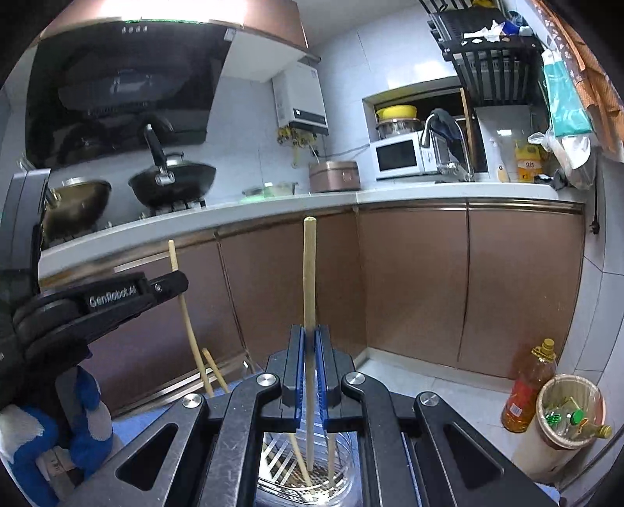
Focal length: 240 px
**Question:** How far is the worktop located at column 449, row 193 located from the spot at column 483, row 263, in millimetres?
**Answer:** Estimated: 259 mm.

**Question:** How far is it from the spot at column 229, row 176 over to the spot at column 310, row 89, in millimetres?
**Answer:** 830 mm

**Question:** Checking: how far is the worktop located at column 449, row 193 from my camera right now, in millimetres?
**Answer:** I'd say 663 mm.

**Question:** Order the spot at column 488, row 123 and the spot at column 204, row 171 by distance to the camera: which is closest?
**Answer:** The spot at column 204, row 171, it seems.

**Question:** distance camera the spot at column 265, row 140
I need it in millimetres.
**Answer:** I'd estimate 1250 mm.

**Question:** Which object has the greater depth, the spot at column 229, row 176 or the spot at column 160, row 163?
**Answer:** It would be the spot at column 229, row 176.

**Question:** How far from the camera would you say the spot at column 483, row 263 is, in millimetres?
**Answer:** It's about 641 mm away.

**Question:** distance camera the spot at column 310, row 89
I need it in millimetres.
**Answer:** It's 1248 mm away.

